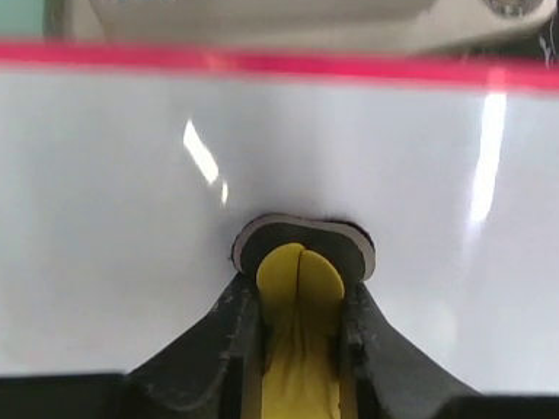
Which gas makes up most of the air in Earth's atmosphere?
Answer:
Nitrogen makes up most of Earth's atmosphere.
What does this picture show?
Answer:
A gripper with yellow fingers and black arms is at a dark, grey-rimmed object on a shiny white surface with a red edge.
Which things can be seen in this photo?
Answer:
A yellow and black gripper, a dark object with a grey rim, a glossy white surface with a red edge, and some blurry beige and green items behind it.
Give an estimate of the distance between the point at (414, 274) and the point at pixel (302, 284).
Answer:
A straight line from the point at (414, 274) to the point at pixel (302, 284) would be 3.7 centimeters long.
